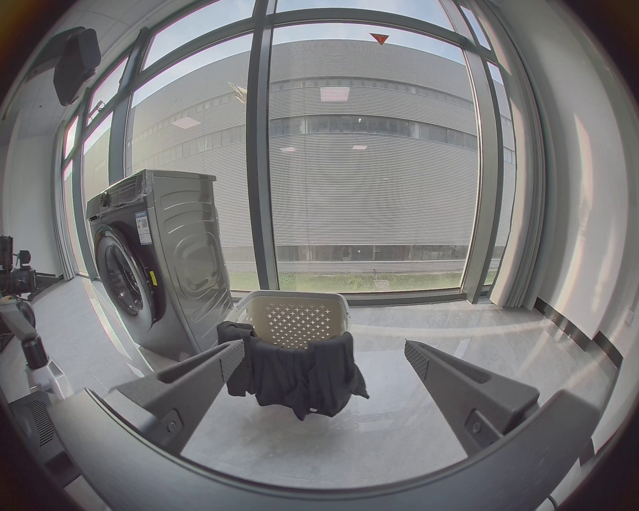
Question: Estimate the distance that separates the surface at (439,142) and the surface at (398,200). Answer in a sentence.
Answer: The surface at (398,200) lies at a distance from the surface at (439,142) of about 18.8 in.

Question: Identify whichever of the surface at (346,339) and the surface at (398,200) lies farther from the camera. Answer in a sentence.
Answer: Of the surface at (346,339) and the surface at (398,200), the camera is farther from the surface at (398,200).

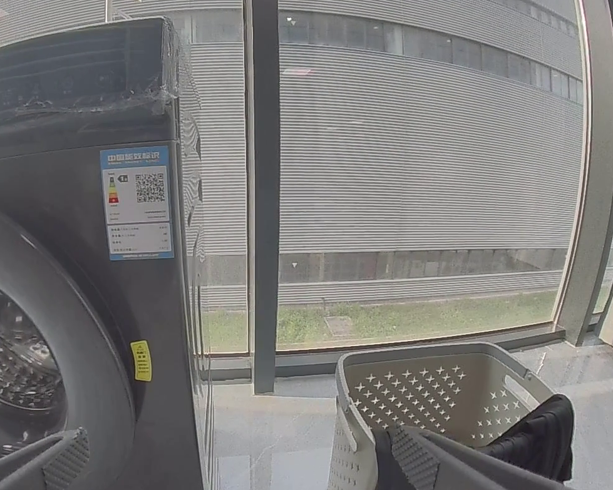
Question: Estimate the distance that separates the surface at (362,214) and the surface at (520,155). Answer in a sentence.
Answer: The surface at (520,155) lies at a distance from the surface at (362,214) of about 28.2 in.

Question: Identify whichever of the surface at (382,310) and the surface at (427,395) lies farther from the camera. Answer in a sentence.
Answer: Of the surface at (382,310) and the surface at (427,395), the camera is farther from the surface at (382,310).

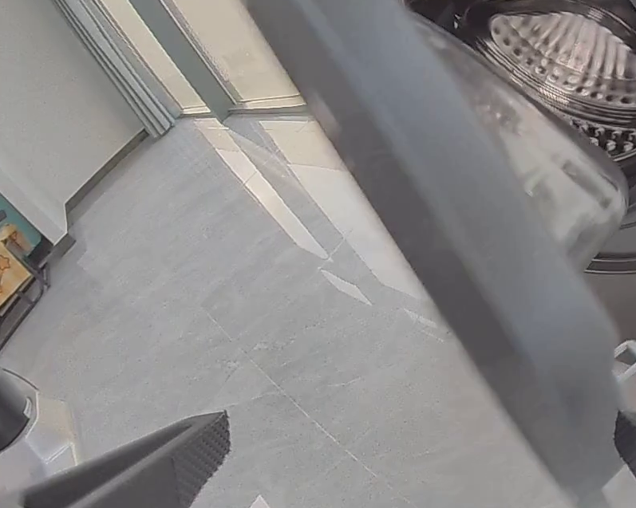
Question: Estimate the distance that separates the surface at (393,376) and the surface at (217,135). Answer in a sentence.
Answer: The surface at (217,135) lies at a distance from the surface at (393,376) of about 82.5 in.

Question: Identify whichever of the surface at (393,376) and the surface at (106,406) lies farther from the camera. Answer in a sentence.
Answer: Of the surface at (393,376) and the surface at (106,406), the camera is farther from the surface at (106,406).

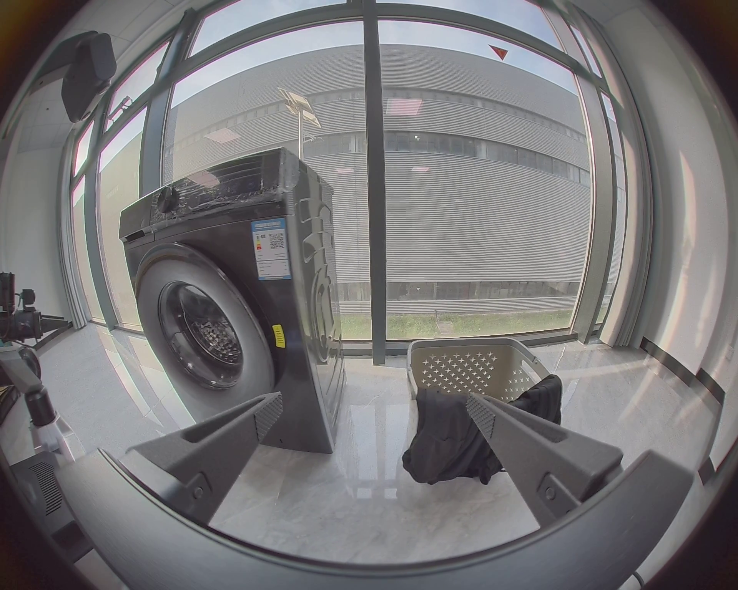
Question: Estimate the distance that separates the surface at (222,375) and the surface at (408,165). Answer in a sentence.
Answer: The surface at (408,165) lies at a distance from the surface at (222,375) of about 43.6 in.

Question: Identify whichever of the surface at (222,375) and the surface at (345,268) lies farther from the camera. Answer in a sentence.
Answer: Of the surface at (222,375) and the surface at (345,268), the camera is farther from the surface at (345,268).

